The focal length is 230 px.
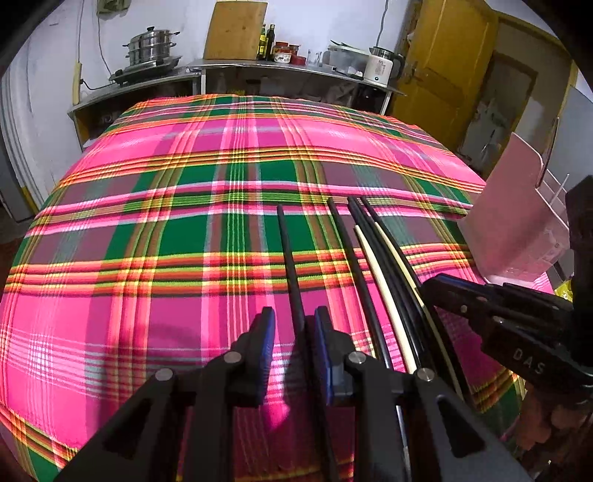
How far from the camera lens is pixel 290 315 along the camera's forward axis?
12.9 cm

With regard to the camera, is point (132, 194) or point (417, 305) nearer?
point (417, 305)

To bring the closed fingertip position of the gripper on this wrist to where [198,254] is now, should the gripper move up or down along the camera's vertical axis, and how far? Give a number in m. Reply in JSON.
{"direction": "up", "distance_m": 0.035}

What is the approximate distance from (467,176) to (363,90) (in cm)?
131.7

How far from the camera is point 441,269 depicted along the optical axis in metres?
0.168

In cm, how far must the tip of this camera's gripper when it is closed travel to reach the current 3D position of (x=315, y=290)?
2.2

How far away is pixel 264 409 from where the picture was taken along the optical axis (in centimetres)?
9.4

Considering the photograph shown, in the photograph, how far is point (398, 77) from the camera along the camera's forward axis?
91.0 centimetres

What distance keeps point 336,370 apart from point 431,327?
0.335ft

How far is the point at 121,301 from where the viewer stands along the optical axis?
0.363ft

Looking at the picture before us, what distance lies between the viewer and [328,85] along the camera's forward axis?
1162 mm

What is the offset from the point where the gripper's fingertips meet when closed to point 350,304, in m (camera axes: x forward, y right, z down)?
(0.008, 0.036, -0.004)

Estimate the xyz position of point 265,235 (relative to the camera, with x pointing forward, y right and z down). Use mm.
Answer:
(162, -19, -14)

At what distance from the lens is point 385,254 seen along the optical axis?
0.167 metres

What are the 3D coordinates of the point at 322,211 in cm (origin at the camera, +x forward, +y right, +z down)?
(18.7, 2.4, -3.6)

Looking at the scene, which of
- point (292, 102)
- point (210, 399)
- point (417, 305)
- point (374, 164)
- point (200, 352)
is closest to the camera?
point (210, 399)

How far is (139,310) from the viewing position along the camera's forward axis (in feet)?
0.366

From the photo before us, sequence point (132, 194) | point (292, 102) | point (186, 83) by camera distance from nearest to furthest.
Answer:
point (132, 194), point (292, 102), point (186, 83)

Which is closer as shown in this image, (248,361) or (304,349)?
(248,361)

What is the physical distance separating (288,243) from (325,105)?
399 millimetres

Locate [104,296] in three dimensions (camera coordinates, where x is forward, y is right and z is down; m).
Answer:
(0.109, -0.122, 0.027)

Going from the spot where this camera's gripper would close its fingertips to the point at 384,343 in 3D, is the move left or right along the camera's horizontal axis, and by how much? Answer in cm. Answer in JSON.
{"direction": "right", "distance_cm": 5.6}

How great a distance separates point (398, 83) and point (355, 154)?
50.95 inches

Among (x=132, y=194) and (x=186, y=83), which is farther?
(x=186, y=83)

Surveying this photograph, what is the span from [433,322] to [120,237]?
241 millimetres

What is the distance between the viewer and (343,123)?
33.8 centimetres

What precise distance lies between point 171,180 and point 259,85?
131.9cm
